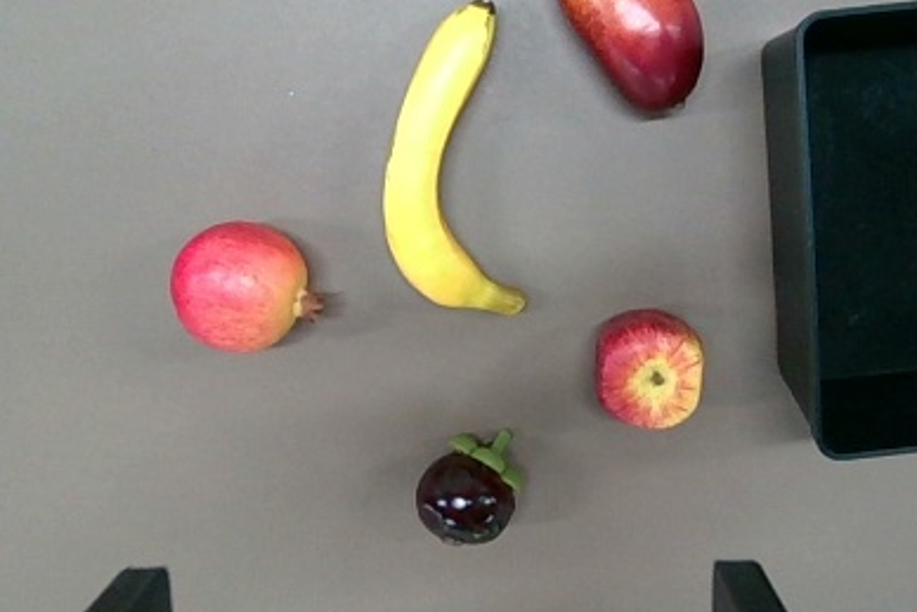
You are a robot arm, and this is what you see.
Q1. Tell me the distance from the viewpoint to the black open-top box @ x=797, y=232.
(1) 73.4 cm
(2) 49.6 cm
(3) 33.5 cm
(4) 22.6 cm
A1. (2) 49.6 cm

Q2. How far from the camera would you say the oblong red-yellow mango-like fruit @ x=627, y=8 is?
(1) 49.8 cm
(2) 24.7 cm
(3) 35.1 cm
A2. (1) 49.8 cm

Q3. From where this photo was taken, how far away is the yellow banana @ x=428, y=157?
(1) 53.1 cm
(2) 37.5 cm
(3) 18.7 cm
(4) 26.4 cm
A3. (1) 53.1 cm

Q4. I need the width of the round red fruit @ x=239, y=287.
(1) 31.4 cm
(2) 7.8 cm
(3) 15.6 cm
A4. (2) 7.8 cm

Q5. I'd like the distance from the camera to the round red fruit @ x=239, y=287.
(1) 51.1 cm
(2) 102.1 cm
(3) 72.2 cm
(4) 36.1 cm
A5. (1) 51.1 cm

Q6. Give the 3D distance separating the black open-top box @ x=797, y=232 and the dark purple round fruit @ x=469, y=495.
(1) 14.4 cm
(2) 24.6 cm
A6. (2) 24.6 cm

